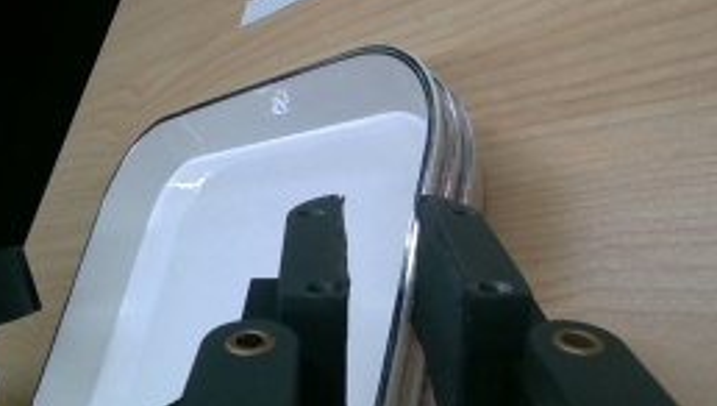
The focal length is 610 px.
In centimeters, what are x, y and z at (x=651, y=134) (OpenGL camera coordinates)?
(6.0, 1.4, -12.6)

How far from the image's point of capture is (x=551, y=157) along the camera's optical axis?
14.0 centimetres

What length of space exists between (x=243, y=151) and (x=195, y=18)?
13.5cm

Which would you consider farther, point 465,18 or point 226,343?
point 465,18

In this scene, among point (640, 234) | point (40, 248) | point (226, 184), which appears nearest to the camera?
point (640, 234)

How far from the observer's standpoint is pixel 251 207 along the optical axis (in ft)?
0.646

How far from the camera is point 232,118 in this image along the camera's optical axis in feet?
0.652

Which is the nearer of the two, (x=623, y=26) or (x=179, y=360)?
(x=623, y=26)

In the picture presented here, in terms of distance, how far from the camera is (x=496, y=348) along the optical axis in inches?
2.88

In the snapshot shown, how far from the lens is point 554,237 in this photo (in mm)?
132

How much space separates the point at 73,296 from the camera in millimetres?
210

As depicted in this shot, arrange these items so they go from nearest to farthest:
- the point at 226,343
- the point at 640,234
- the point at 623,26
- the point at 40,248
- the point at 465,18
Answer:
1. the point at 226,343
2. the point at 640,234
3. the point at 623,26
4. the point at 465,18
5. the point at 40,248

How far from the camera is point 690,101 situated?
124 mm

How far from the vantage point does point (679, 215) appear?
11.6 cm

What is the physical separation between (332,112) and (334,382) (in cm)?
11.3

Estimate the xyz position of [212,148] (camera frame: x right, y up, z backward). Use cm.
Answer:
(-5.3, 2.0, -21.8)

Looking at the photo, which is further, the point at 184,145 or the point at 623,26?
the point at 184,145

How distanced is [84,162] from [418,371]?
0.994 ft

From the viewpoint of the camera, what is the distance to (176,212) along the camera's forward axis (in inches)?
8.89

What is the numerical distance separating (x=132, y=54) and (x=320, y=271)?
1.062ft

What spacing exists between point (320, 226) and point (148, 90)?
0.842 feet

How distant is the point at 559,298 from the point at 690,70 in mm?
53

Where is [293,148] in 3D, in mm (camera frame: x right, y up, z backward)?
(-21, 17, -193)
